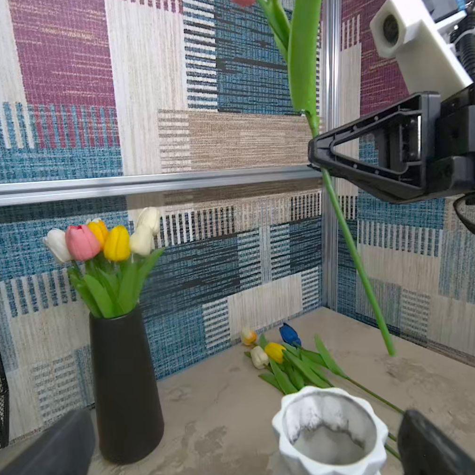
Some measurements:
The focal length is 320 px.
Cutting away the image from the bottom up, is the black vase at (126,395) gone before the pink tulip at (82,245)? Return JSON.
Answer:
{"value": "yes"}
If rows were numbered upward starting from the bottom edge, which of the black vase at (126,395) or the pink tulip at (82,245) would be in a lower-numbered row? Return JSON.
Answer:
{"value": "the black vase"}
